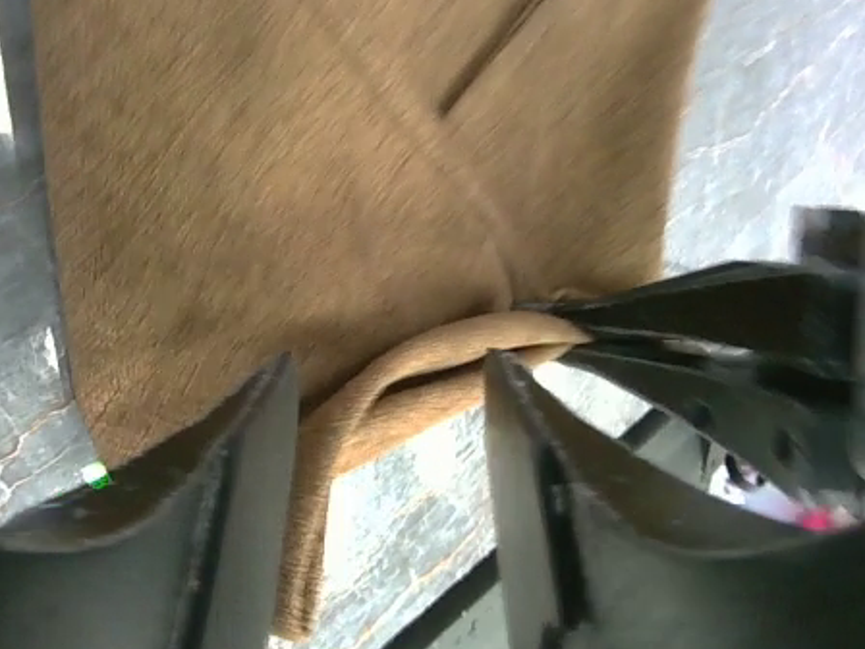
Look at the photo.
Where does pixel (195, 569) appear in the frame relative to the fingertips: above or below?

below

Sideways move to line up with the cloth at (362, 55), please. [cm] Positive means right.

-0.7

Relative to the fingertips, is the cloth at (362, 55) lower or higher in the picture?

higher

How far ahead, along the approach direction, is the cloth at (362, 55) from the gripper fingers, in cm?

7.5

